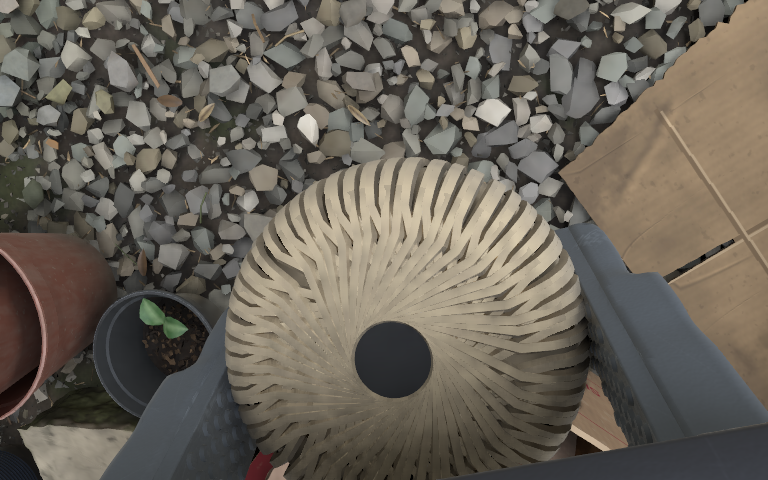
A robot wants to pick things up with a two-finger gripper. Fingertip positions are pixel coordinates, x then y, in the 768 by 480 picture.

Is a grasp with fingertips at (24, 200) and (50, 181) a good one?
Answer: Yes

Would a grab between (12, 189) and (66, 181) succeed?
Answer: Yes

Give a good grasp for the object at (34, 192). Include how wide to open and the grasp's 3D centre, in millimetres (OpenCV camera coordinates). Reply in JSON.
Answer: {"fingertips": [[10, 200], [69, 182]], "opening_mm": 65, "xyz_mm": [-319, -45, 579]}

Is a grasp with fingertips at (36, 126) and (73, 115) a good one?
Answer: Yes

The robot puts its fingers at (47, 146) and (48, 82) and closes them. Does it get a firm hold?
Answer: No

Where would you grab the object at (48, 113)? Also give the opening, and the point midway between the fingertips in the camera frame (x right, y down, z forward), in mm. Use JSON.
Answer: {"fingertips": [[40, 100], [69, 132]], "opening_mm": 39, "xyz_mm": [-297, -112, 565]}

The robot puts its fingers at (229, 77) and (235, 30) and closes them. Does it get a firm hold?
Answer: No

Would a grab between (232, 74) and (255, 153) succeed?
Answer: No

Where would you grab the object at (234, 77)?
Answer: [[223, 110], [233, 53]]

